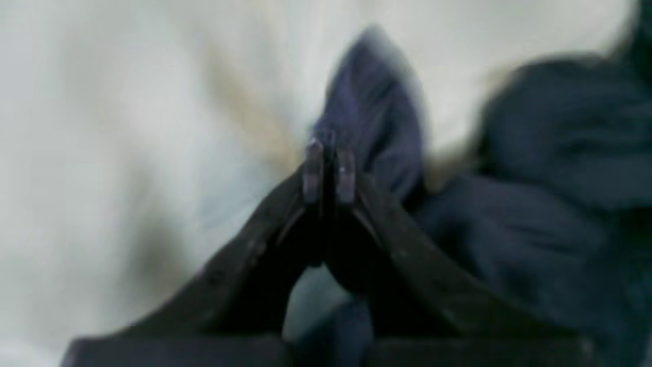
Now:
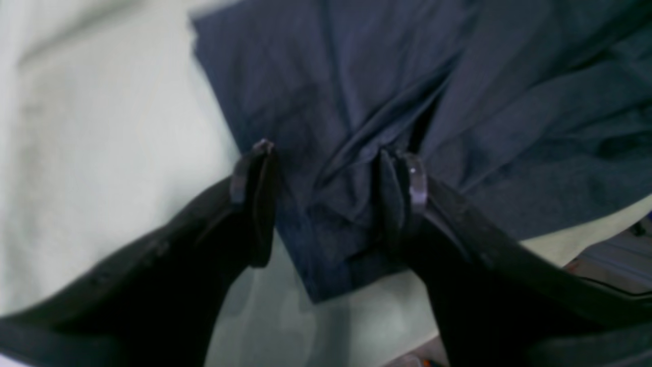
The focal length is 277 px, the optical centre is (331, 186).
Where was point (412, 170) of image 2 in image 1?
moved
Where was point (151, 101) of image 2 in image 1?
out of view
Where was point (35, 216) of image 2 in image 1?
out of view
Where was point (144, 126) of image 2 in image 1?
out of view
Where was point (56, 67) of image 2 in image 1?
out of view
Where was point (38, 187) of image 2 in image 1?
out of view
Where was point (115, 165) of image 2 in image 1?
out of view
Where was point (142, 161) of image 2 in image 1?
out of view
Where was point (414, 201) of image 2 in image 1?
moved
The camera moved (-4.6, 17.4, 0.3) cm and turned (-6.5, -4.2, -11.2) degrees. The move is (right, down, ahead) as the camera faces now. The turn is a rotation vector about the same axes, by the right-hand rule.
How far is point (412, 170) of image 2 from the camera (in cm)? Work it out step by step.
Same point in image 1: it moved, so can't triangulate
Depth by eye ≈ 7.9 cm
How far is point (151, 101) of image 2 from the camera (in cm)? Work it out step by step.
Same point in image 1: out of view, so can't triangulate
Depth by eye ≈ 14.0 cm
